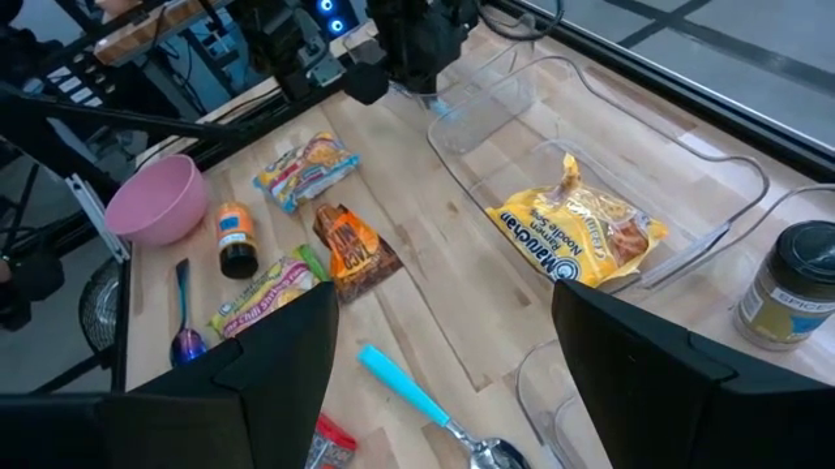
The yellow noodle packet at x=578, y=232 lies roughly 29.4 cm from the fingertips.
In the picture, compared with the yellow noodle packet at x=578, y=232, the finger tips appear lower.
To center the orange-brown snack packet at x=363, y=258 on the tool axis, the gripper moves 7.1 cm to the left and 14.4 cm down.
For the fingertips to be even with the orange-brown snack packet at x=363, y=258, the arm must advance 35.2 cm.
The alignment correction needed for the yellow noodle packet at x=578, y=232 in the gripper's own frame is 13.2 cm to the right and 7.5 cm down.
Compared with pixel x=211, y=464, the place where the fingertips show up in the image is higher.
